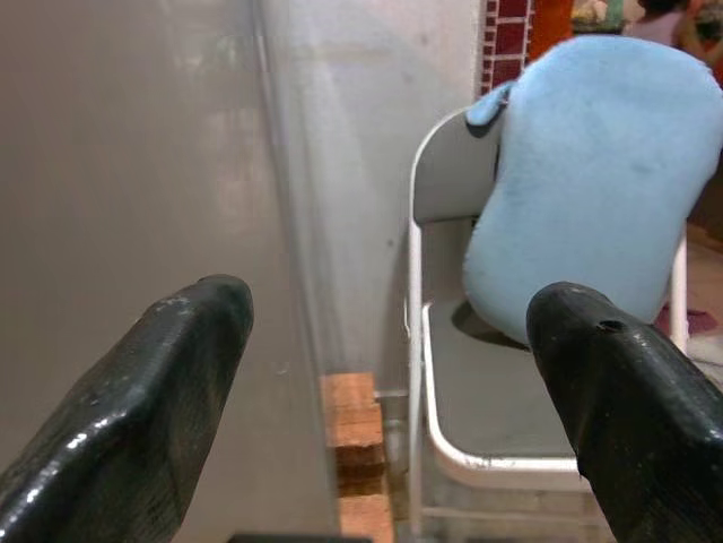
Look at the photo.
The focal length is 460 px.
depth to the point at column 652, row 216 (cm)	68.5
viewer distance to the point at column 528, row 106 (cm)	72.2
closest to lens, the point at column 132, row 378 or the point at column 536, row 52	point at column 132, row 378
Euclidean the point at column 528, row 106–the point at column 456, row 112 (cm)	13.8
